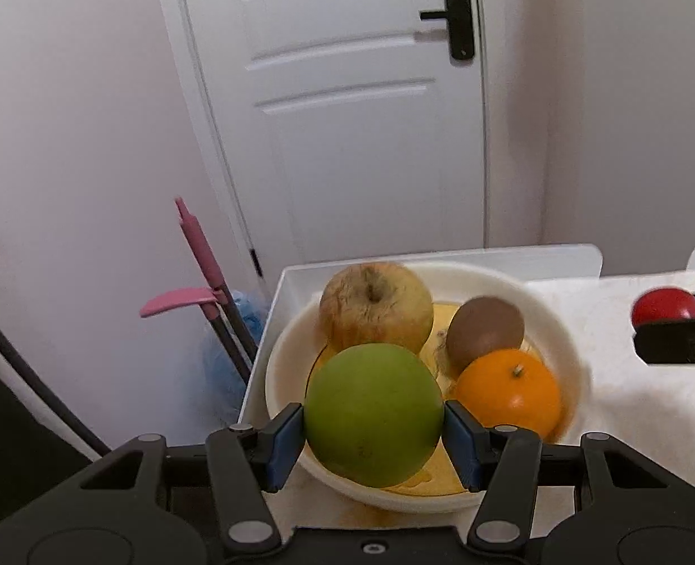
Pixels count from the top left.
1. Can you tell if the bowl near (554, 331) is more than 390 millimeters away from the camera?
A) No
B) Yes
A)
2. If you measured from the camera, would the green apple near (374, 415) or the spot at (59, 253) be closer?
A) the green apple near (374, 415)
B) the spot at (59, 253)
A)
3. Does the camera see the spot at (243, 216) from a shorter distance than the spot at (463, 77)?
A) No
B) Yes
A)
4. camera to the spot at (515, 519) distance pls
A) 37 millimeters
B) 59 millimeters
B)
